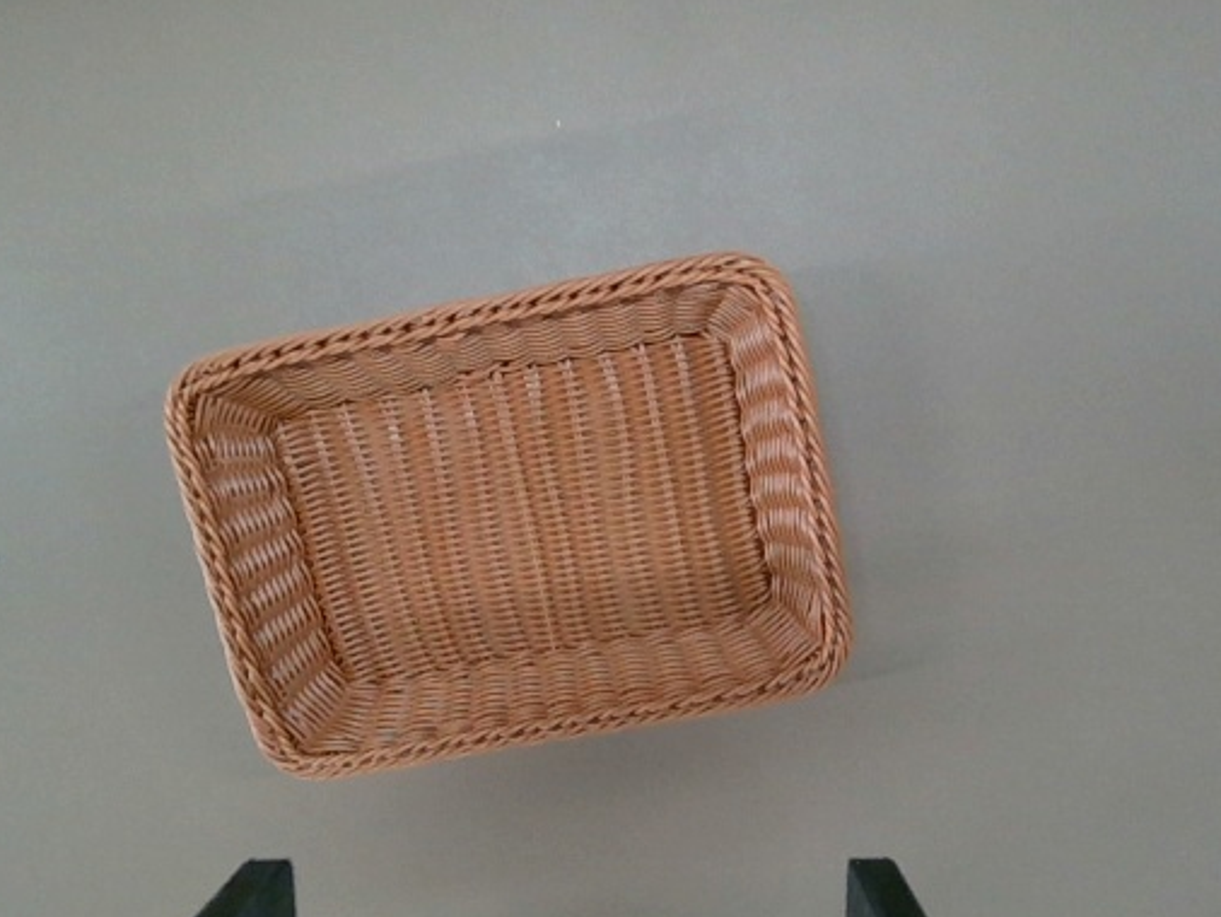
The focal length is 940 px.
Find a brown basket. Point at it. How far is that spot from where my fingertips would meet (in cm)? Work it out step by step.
Where the fingertips would meet: pixel (573, 880), depth ≈ 16.4 cm
Brown basket: pixel (532, 515), depth ≈ 55.9 cm
Forward = object depth - fingertip depth = 55.9 - 16.4 = 39.5 cm
Right of the fingertips ≈ -4.9 cm
Down from the fingertips ≈ -6.9 cm
Total distance = √(forward² + right² + down²) = √(39.5² + (-4.9)² + (-6.9)²) = 40.4 cm
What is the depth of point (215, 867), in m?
0.601
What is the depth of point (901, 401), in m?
0.550
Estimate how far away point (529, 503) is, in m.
0.557
